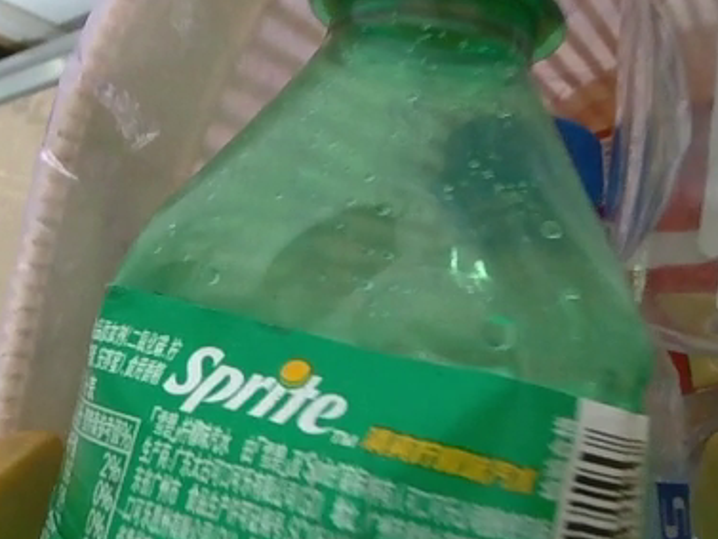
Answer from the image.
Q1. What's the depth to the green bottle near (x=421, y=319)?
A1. Approx. 2.7 inches.

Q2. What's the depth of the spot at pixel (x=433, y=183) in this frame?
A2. Approx. 3.0 inches.

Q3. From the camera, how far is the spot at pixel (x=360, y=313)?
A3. Approx. 2.7 inches.

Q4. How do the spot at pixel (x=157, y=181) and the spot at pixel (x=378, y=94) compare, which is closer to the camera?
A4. The spot at pixel (x=378, y=94).

